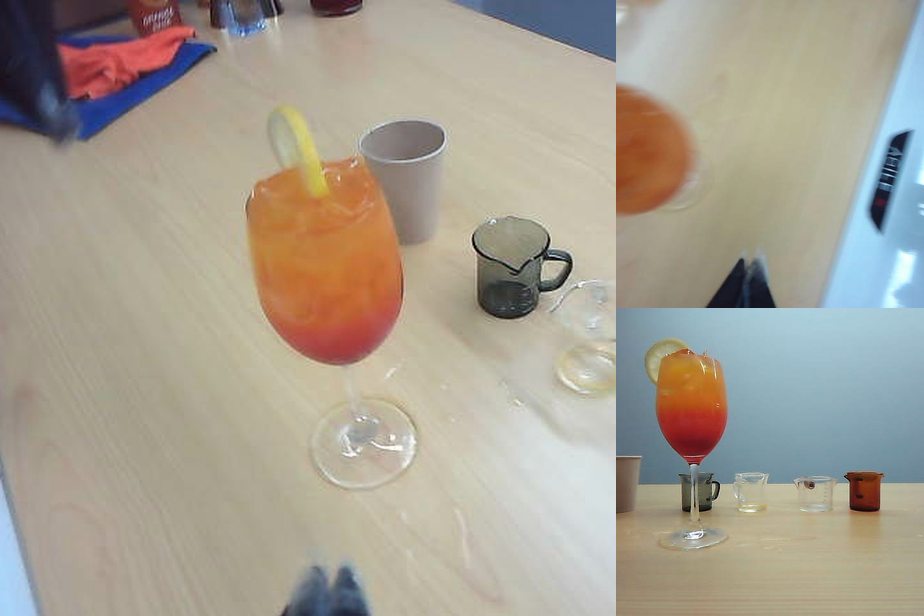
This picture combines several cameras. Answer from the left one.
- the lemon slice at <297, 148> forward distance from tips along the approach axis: 23.5 cm.
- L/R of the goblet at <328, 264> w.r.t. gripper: Left.
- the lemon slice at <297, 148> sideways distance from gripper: Left: 4.1 cm.
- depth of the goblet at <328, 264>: 28.8 cm.
